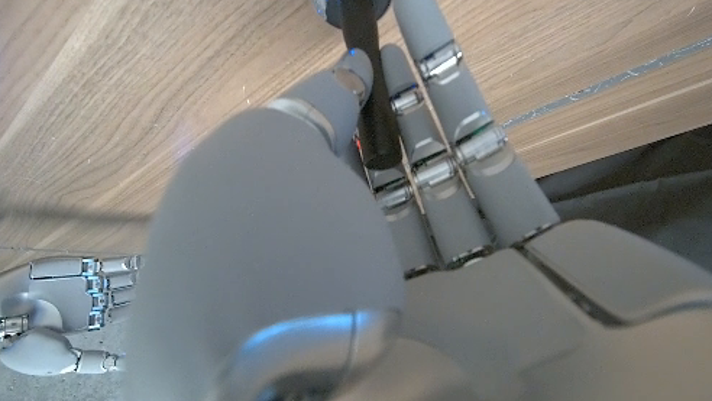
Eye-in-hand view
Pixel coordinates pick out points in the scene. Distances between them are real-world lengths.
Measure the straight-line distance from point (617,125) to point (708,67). 10.9 cm
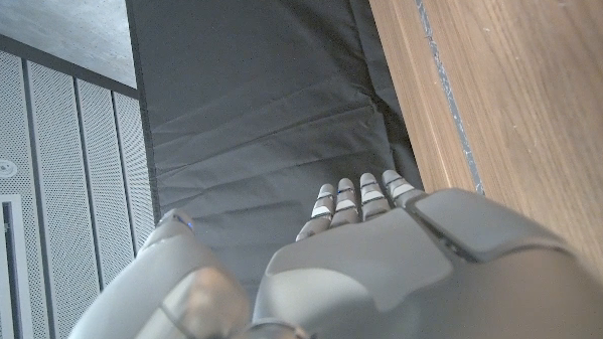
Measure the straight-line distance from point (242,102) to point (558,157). 67.0 cm
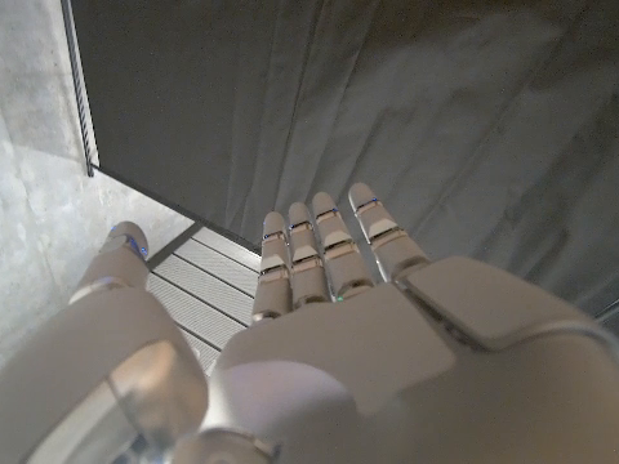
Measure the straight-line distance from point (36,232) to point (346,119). 118.2 cm
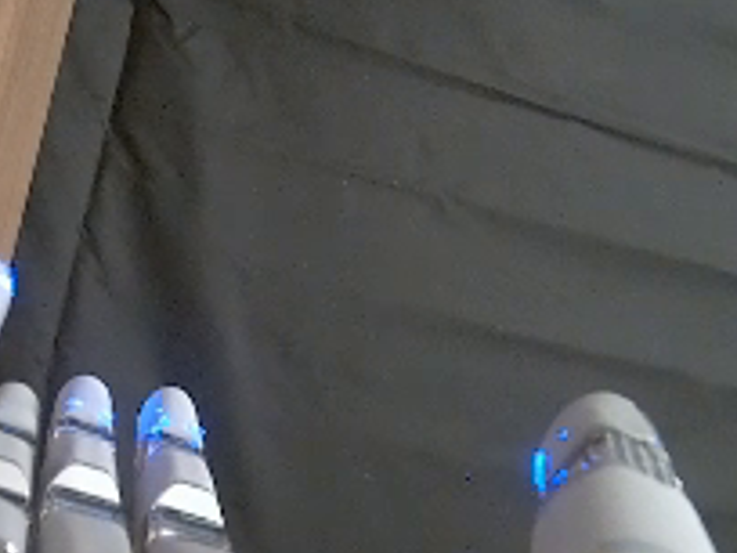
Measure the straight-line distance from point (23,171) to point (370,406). 31.2 cm
